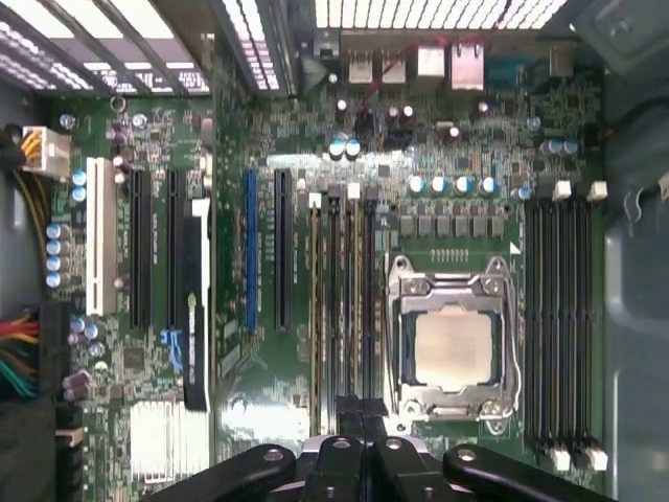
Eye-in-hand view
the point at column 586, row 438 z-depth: 23 centimetres
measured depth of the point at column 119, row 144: 24 centimetres
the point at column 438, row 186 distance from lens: 23 centimetres
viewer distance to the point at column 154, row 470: 23 centimetres
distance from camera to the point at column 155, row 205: 24 centimetres
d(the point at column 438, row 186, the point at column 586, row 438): 16 centimetres
